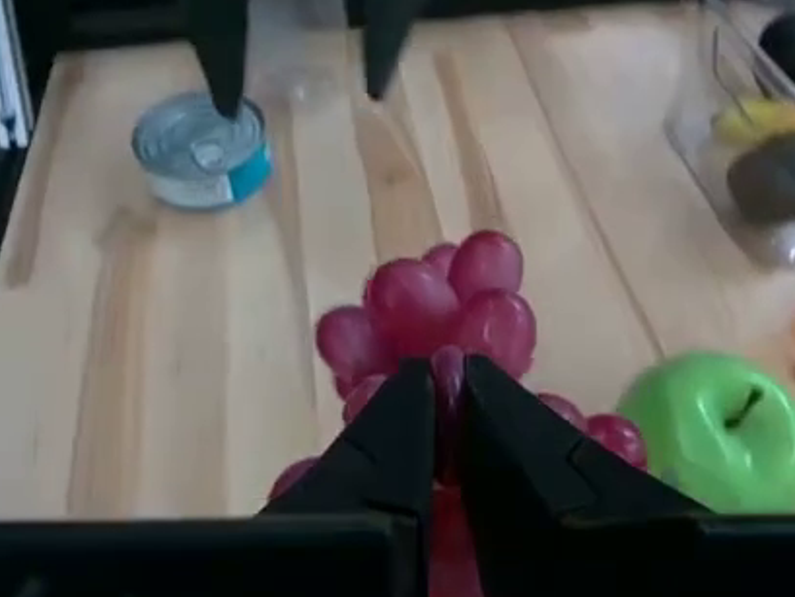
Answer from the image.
**how wide the tin can is in centimeters?**
About 7.7 cm, judging by the image.

**From the camera, how far is the apple at pixel (716,415) in centimeters?**
Roughly 25.6 cm from the viewpoint.

